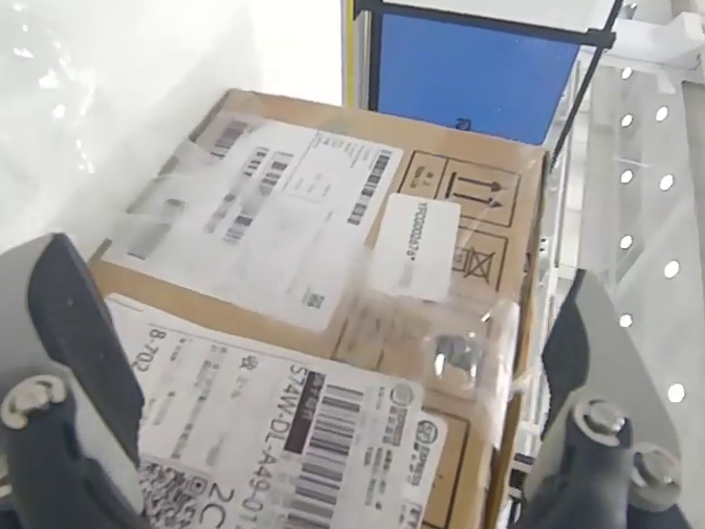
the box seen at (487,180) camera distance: 9in
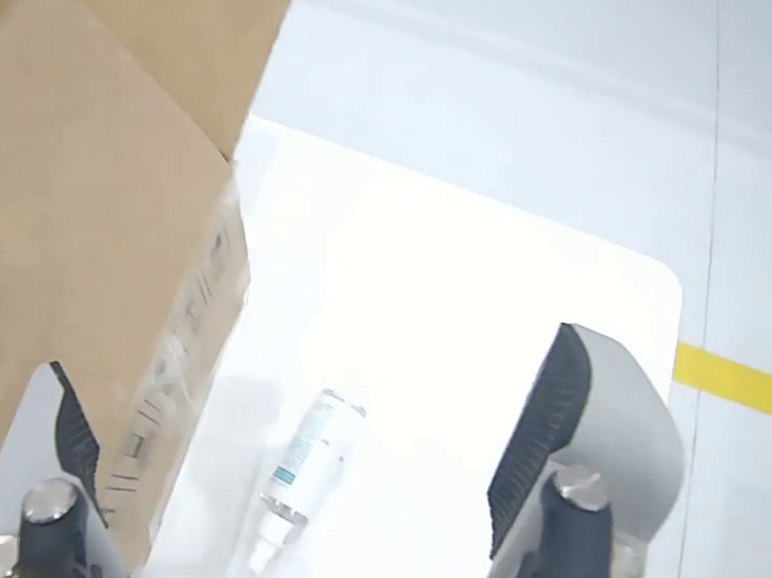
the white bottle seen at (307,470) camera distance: 14in
